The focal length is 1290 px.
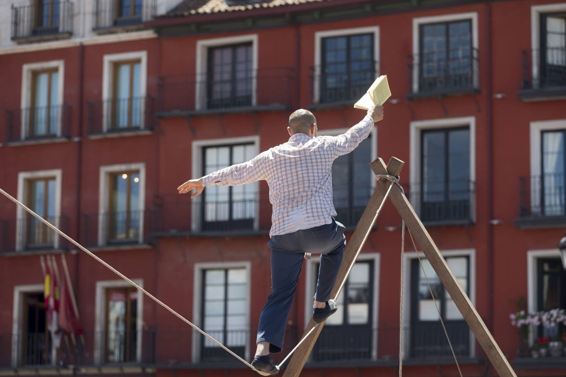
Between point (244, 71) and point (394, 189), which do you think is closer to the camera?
point (394, 189)

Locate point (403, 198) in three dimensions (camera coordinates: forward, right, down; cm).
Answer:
(1394, 130, 11)

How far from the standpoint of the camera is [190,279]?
38.4 metres

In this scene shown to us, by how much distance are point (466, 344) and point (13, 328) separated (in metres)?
14.4

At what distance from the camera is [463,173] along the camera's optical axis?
117 feet

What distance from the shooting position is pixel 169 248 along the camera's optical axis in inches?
1523

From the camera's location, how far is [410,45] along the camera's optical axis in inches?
1435

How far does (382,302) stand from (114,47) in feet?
39.6

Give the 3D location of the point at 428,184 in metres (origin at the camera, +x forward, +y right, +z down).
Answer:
(35.75, 4.02, -0.10)

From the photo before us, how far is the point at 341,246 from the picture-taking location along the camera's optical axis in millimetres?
11945

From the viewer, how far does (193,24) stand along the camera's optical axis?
3909 cm

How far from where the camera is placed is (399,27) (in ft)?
120

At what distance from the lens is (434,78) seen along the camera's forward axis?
1423 inches

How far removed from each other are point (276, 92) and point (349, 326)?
723cm

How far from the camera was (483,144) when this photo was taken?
35.4m

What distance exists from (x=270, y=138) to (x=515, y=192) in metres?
7.47

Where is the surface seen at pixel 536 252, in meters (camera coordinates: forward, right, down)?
(34.44, 6.76, 1.71)

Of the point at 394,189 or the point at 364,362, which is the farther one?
the point at 364,362

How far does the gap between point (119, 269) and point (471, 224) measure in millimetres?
10991

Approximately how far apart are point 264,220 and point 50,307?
726cm
